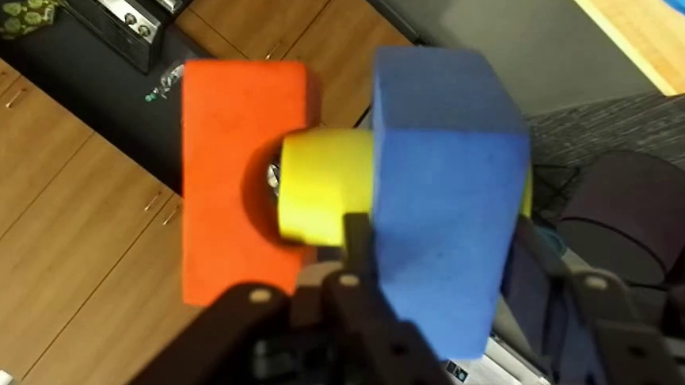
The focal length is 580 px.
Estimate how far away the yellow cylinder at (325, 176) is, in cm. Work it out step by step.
Physical size ≈ 3.5 cm
Opposite edges: (325, 127), (325, 245)
Apparent size = 245 − 127 = 118 px
Distance = focal length × physical size / apparent size = 580 × 3.5 / 118 = 17.2 cm
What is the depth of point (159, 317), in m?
2.69
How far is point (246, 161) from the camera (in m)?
0.17
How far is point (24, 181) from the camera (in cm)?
253.5
